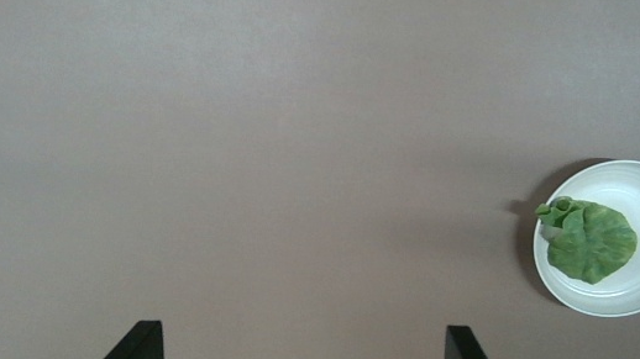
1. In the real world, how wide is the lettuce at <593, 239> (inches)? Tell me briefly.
Best guess: 4.2 in.
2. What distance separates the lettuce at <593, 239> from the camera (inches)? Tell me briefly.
Maybe 22.9 in.
